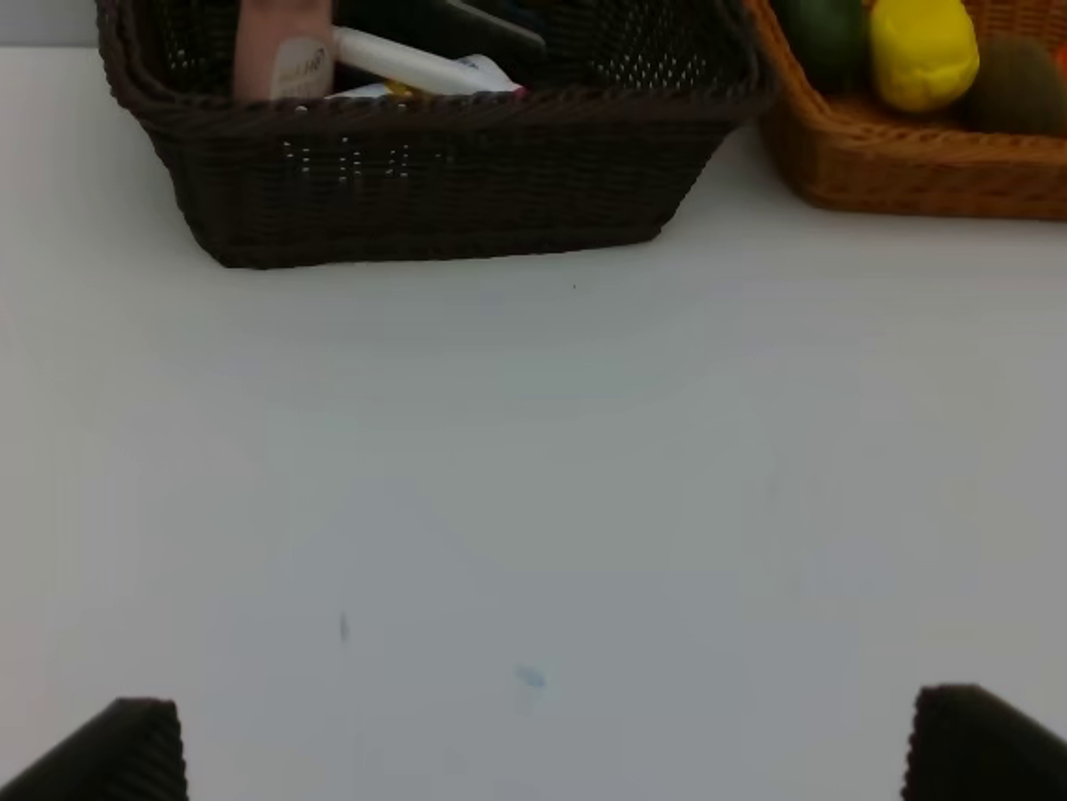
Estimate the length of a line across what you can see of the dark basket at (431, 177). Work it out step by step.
Real size ≈ 25.6 cm
Edges: (148, 135), (727, 135)
Size in the image = 727 - 148 = 579 px
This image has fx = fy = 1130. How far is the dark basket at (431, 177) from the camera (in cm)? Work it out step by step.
Depth = focal length * real size / size in the image = 1130 * 25.6 / 579 = 50.0 cm
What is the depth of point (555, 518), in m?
0.47
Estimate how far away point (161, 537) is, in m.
0.43
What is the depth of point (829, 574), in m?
0.48
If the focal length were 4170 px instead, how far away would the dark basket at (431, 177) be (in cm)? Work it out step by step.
Depth = focal length * real size / size in the image = 4170 * 25.6 / 579 = 184.4 cm
